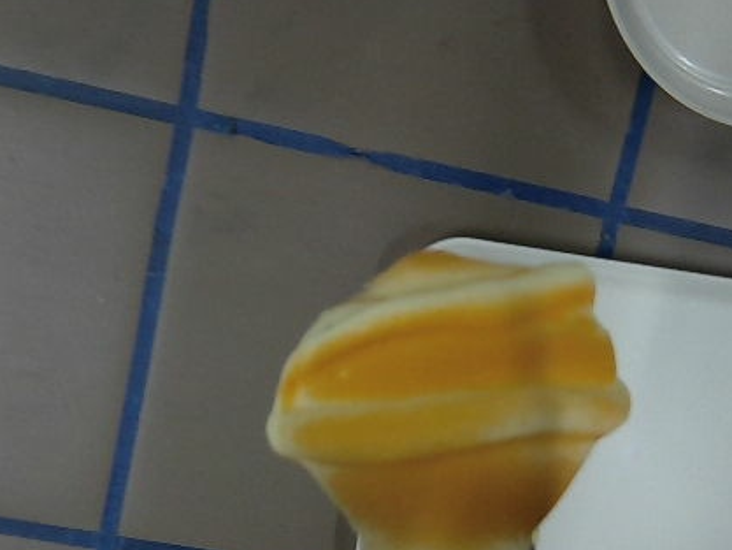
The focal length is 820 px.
Query: Give the depth of pixel column 250, row 46 relative to the camera. A rough figure will do. Tell me briefly.
Result: I'd estimate 419 millimeters.
Query: How far does the camera sit from pixel column 427, row 197? A rough figure will do. Tell me briefly.
Result: 440 millimeters or so.
Query: please estimate depth for pixel column 341, row 431
A rough figure will do. Tell me briefly.
Result: I'd say 125 millimeters.
